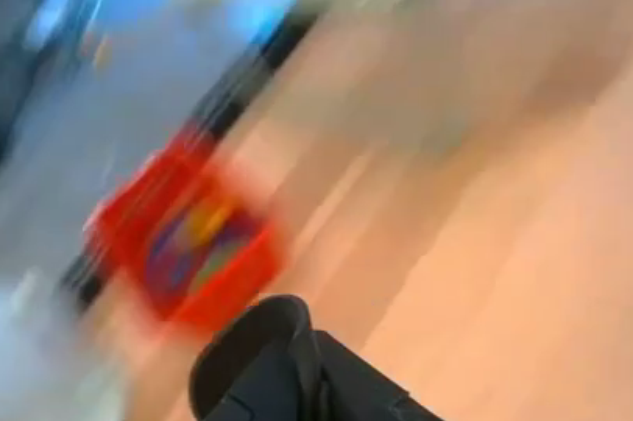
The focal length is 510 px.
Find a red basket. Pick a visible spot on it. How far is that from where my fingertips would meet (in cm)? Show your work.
Where the fingertips would meet: pixel (297, 355), depth ≈ 11.0 cm
Red basket: pixel (181, 175), depth ≈ 43.3 cm
Ahead = object depth - fingertip depth = 43.3 - 11.0 = 32.3 cm
Right of the fingertips ≈ -6.9 cm
Down from the fingertips ≈ -9.8 cm
Distance = sqrt(ahead^2 + right^2 + down^2) = sqrt(32.3^2 + (-6.9)^2 + (-9.8)^2) = 34.5 cm
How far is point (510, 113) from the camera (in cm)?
36.1
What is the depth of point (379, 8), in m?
0.488
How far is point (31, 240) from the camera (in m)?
2.087
